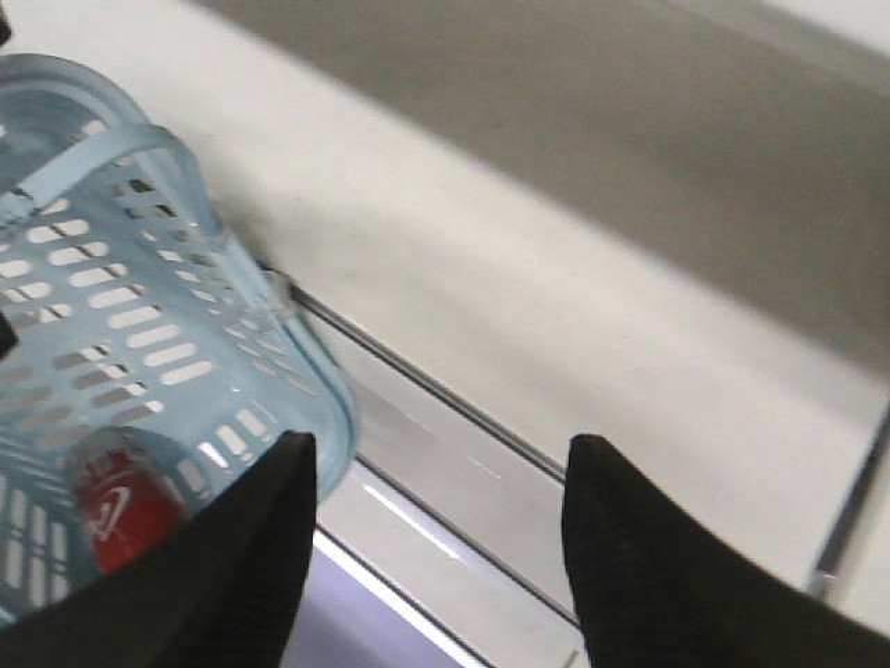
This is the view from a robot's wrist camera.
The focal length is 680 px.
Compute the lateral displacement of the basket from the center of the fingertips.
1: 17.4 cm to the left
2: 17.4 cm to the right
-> 1
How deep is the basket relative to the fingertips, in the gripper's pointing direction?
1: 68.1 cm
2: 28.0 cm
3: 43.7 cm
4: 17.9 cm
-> 2
